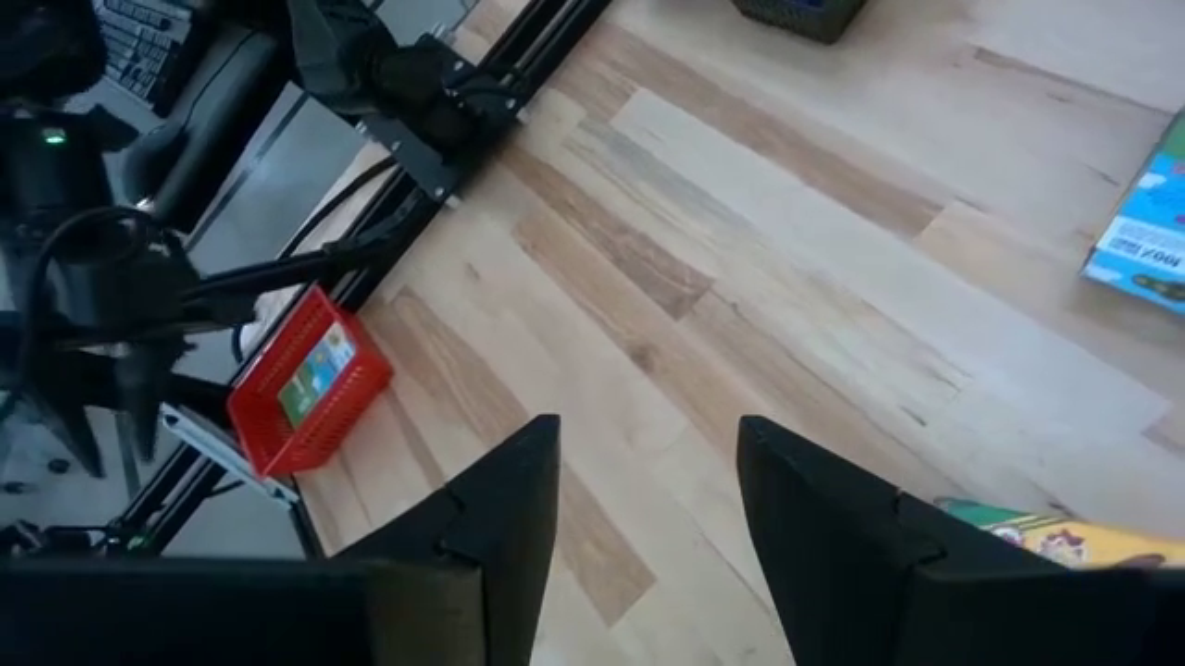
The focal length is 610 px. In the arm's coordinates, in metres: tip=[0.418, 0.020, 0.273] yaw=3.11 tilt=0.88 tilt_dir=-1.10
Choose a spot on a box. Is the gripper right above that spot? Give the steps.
Box: pixel (1137, 256)
Spot straight below the gripper: (865, 535)
Gap right in the image ~ 0.146 m
Gap up in the image ~ 0.125 m
Image right, in the arm's axes = (cos(yaw), sin(yaw)) = (cos(3.11), sin(3.11)) = (-1.000, 0.032)
Image up, in the arm's axes = (-sin(yaw), cos(yaw)) = (-0.032, -1.000)
Move = gap right * image right + gap up * image up = 0.146 * (-1.000, 0.032) + 0.125 * (-0.032, -1.000) = (-0.150, -0.120) m
Goal = tip + move = (0.418, 0.020) + (-0.150, -0.120) = (0.268, -0.100) m
Distance to move = sqrt((-0.150)**2 + (-0.120)**2) = 0.192 m
Lined up (within 0.02 m)? 0.192 >= 0.02, so no
